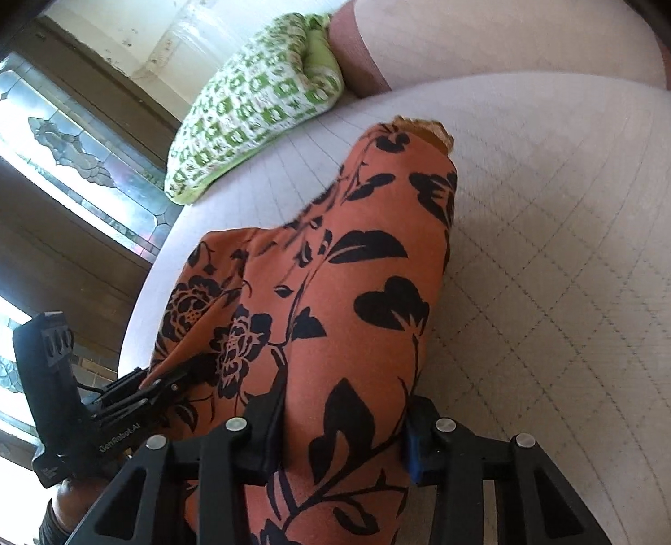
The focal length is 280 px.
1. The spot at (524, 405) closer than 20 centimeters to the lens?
yes
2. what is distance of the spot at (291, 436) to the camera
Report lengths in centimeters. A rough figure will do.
8 centimeters
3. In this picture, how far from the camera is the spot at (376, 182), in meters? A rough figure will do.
0.13 meters
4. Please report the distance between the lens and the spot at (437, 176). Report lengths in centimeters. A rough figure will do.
13 centimeters
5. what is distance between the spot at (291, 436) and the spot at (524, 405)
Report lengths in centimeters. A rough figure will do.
13 centimeters
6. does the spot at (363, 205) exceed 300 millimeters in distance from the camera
no
